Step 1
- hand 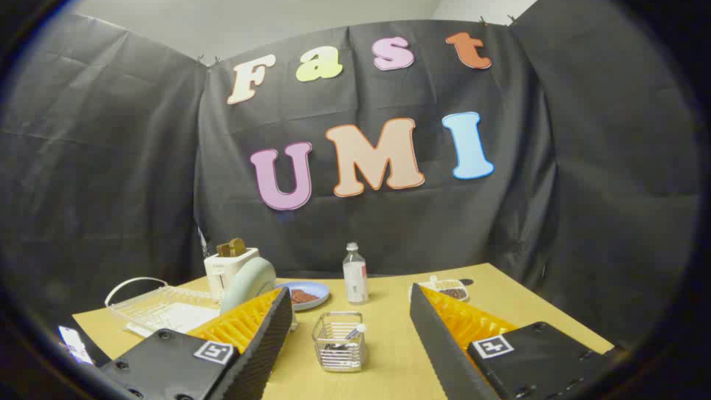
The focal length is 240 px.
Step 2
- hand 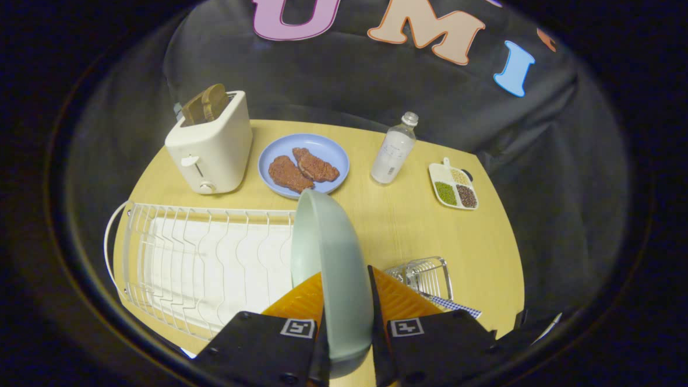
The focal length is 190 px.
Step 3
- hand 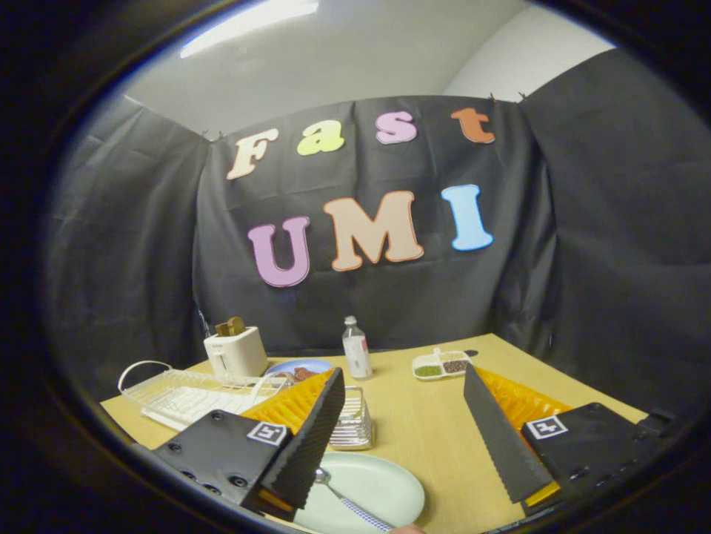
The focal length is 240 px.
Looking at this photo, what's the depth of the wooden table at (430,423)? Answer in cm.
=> 31.9 centimetres.
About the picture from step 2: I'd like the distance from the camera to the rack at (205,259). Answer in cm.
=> 24.4 centimetres.
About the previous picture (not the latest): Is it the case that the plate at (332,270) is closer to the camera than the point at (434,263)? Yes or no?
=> Yes.
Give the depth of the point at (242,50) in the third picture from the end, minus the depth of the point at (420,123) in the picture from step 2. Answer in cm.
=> 45.8 centimetres.
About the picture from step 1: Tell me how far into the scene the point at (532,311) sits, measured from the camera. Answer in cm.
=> 37.9 centimetres.
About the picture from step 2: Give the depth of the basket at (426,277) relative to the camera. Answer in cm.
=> 30.8 centimetres.
